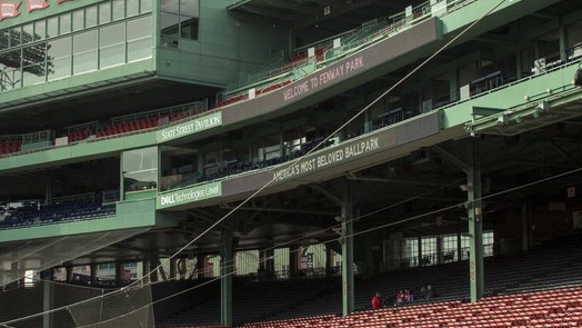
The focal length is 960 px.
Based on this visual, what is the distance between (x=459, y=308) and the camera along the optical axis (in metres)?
31.0

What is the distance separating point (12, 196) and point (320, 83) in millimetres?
26167

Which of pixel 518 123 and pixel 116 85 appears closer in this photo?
pixel 518 123

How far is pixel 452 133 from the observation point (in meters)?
29.6

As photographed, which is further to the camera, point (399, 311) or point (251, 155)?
point (251, 155)

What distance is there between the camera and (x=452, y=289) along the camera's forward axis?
120ft

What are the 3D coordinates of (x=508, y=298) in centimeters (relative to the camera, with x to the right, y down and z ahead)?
(671, 416, 3001)

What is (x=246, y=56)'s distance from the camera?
152ft

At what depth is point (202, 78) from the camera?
44865 mm

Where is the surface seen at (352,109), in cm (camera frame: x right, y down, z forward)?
(256, -226, 4004)

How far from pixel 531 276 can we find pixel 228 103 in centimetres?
1686

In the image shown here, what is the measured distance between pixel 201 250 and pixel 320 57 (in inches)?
718

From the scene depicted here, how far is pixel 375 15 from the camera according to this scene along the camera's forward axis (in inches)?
1785

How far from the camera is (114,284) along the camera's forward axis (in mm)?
56466

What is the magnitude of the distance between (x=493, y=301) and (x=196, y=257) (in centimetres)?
2914

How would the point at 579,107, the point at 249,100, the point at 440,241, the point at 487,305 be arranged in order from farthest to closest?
the point at 440,241, the point at 249,100, the point at 487,305, the point at 579,107

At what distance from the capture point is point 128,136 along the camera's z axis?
4445 cm

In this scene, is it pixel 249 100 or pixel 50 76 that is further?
pixel 50 76

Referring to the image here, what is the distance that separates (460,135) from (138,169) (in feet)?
62.2

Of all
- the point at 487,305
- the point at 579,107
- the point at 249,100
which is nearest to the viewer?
the point at 579,107

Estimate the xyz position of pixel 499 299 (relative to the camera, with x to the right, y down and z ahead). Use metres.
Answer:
(6.50, 4.24, 30.29)

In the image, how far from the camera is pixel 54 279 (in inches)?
2231

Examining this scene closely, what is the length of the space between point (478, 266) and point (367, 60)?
7997 millimetres
